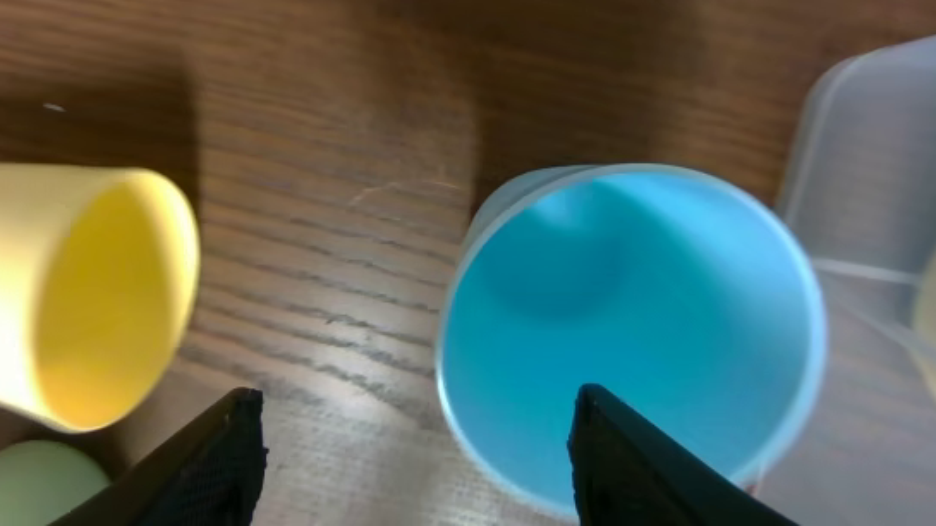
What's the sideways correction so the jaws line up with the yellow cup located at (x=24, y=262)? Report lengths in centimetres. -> 9.2 left
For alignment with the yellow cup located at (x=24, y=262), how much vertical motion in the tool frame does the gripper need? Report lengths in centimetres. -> 0.3 up
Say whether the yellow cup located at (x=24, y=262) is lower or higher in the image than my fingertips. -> higher
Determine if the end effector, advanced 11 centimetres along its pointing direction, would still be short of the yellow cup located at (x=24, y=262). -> no
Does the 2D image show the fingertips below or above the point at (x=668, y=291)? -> below
